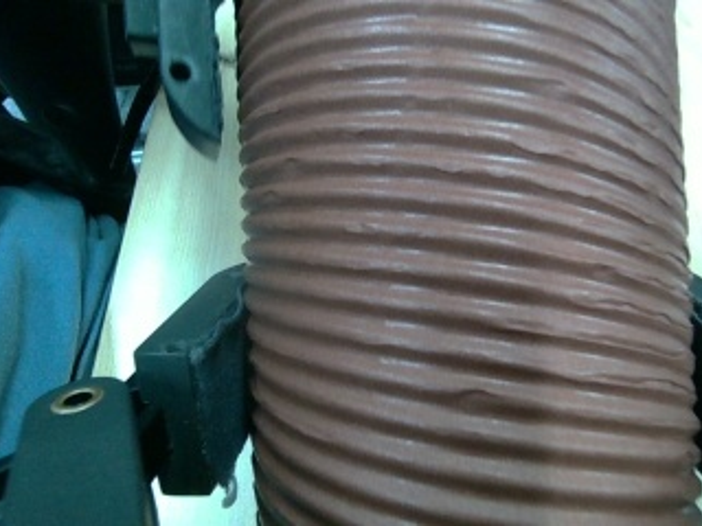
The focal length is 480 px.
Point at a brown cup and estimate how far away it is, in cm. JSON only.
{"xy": [466, 264], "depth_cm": 5.7}
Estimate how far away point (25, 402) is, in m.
0.18
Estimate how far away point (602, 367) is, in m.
0.06
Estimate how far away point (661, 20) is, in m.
0.07
